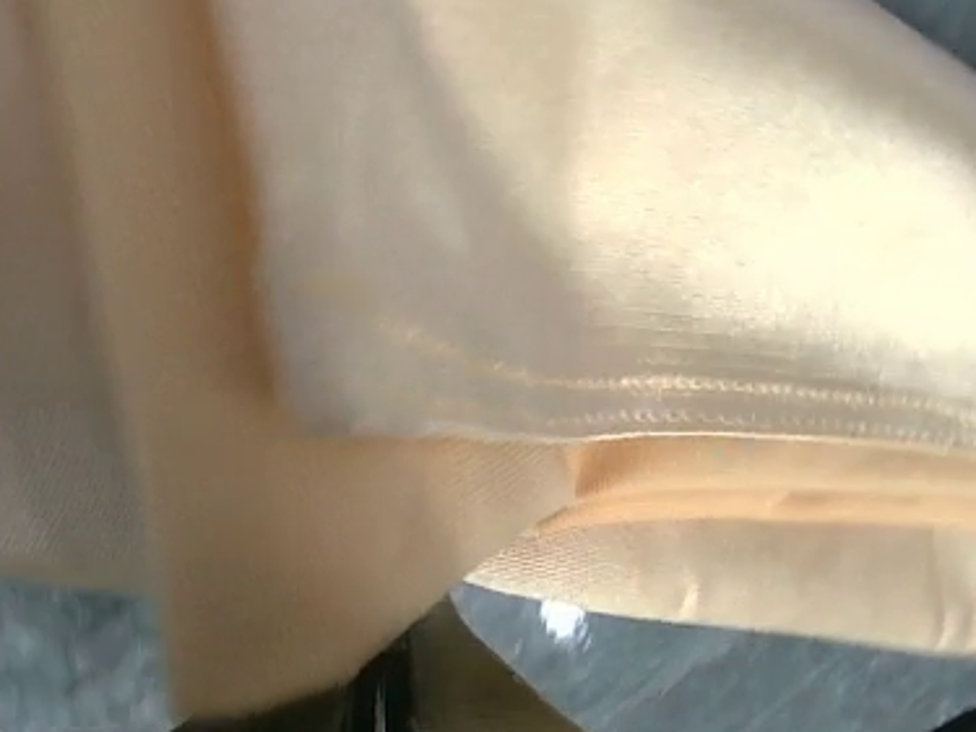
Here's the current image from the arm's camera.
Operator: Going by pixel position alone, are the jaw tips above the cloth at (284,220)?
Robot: no
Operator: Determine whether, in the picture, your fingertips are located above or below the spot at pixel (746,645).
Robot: above
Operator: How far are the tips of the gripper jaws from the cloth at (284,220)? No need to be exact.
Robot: 2 inches
